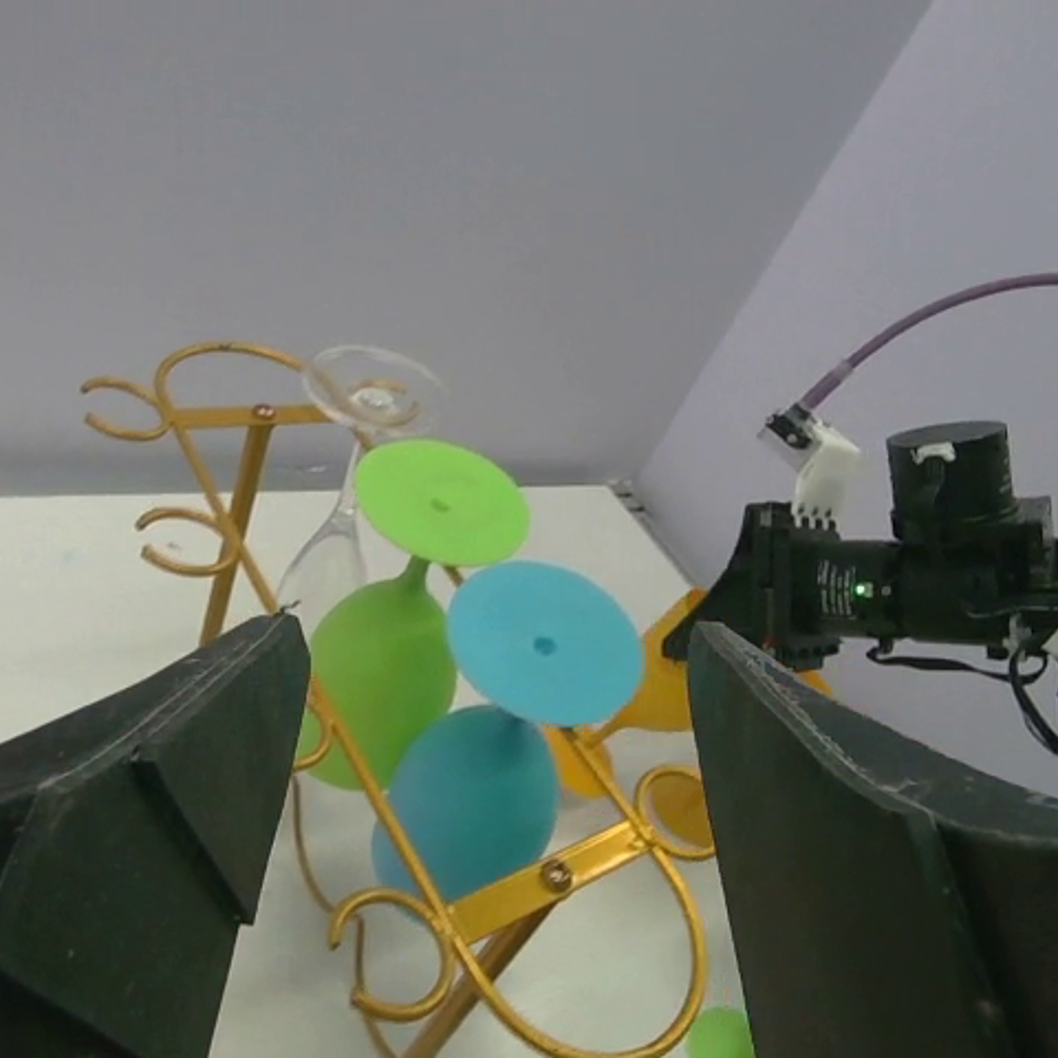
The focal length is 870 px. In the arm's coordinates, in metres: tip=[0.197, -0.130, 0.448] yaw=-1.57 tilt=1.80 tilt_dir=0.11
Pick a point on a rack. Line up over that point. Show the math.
Rack: at (481, 931)
Going straight down, the gripper lands: below the picture
Offset right in the picture ≈ 0.044 m
Offset up in the picture ≈ 0.014 m
Picture right, in the arm's axes = (cos(yaw), sin(yaw)) = (cos(-1.57), sin(-1.57)) = (0.001, -1.000)
Picture up, in the arm's axes = (-sin(yaw), cos(yaw)) = (1.000, 0.001)
Move = offset right × picture right + offset up × picture up = 0.044 × (0.001, -1.000) + 0.014 × (1.000, 0.001) = (0.014, -0.044) m
Target = tip + move = (0.197, -0.130) + (0.014, -0.044) = (0.211, -0.174) m
Length of the move = √(0.014² + (-0.044)²) = 0.046 m
Lined up before the move (within 0.02 m)? 0.046 ≥ 0.02, so no
